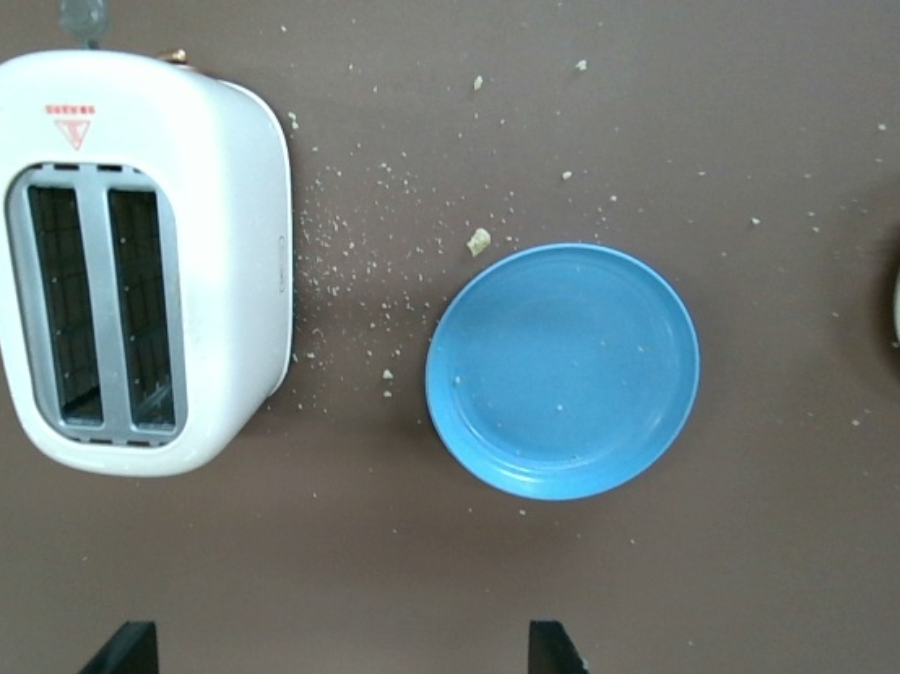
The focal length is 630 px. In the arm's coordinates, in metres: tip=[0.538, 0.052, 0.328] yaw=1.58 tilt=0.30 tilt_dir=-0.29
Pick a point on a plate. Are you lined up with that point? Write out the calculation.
Plate: at (566, 366)
Going straight down, the gripper lands at: (411, 316)
Gap right in the picture ≈ 0.118 m
Gap up in the picture ≈ -0.036 m
Picture right, in the arm's axes = (cos(yaw), sin(yaw)) = (cos(1.58), sin(1.58)) = (-0.009, 1.000)
Picture up, in the arm's axes = (-sin(yaw), cos(yaw)) = (-1.000, -0.009)
Move = gap right * picture right + gap up * picture up = 0.118 * (-0.009, 1.000) + (-0.036) * (-1.000, -0.009) = (0.035, 0.118) m
New position = tip + move = (0.538, 0.052) + (0.035, 0.118) = (0.573, 0.170) m
Distance to move = sqrt(0.035^2 + 0.118^2) = 0.123 m
Lined up (within 0.02 m)? 0.123 >= 0.02, so no
